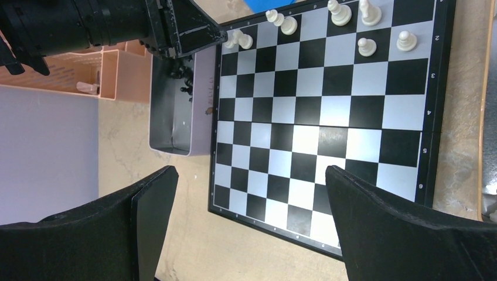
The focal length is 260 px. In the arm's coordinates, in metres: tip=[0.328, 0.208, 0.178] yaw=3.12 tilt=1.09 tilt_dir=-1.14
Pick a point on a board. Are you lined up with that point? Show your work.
Board: pixel (322, 106)
Spot straight below the gripper: (342, 162)
Offset right in the image ≈ -0.021 m
Offset up in the image ≈ 0.060 m
Image right, in the arm's axes = (cos(yaw), sin(yaw)) = (cos(3.12), sin(3.12)) = (-1.000, 0.022)
Image up, in the arm's axes = (-sin(yaw), cos(yaw)) = (-0.022, -1.000)
Move = offset right × image right + offset up × image up = -0.021 × (-1.000, 0.022) + 0.060 × (-0.022, -1.000) = (0.020, -0.060) m
Goal = tip + move = (0.328, 0.208) + (0.020, -0.060) = (0.348, 0.148) m
Distance to move = √(0.020² + (-0.060)²) = 0.063 m
Lined up (within 0.02 m)? 0.063 ≥ 0.02, so no
